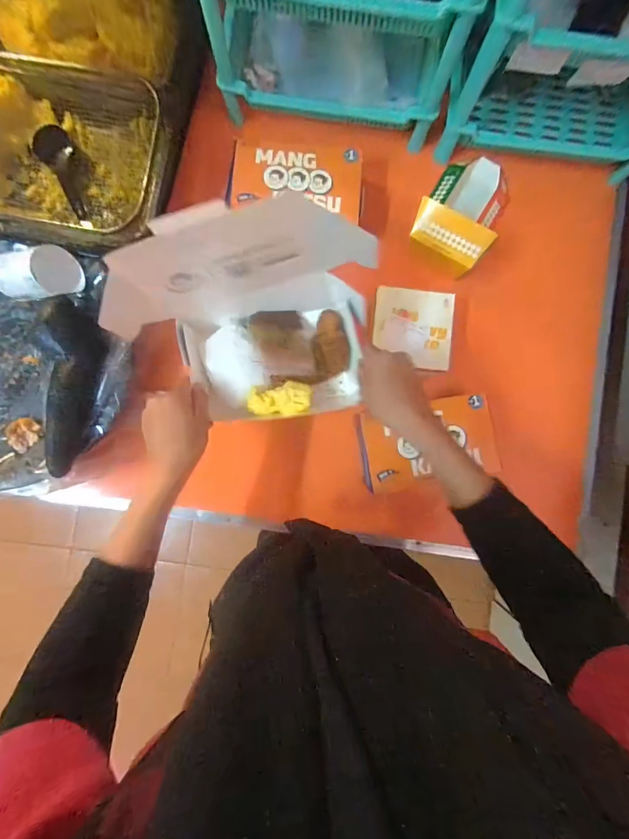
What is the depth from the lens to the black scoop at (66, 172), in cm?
52.5
